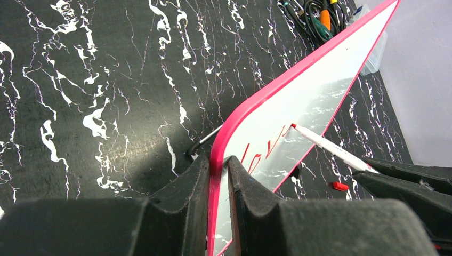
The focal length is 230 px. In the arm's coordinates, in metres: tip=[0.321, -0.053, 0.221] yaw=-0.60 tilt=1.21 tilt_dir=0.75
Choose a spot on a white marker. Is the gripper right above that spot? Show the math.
White marker: pixel (321, 141)
Going straight down, the gripper lands at: (145, 177)
Error right in the picture ≈ 0.116 m
Error up in the picture ≈ 0.026 m
Picture right, in the arm's axes = (cos(yaw), sin(yaw)) = (cos(-0.60), sin(-0.60)) = (0.825, -0.565)
Picture up, in the arm's axes = (-sin(yaw), cos(yaw)) = (0.565, 0.825)
Move = error right · picture right + error up · picture up = 0.116 · (0.825, -0.565) + 0.026 · (0.565, 0.825) = (0.110, -0.044) m
Target = tip + move = (0.321, -0.053) + (0.110, -0.044) = (0.431, -0.097) m
Distance to move = √(0.110² + (-0.044)²) = 0.118 m
Lined up (within 0.02 m)? 0.118 ≥ 0.02, so no
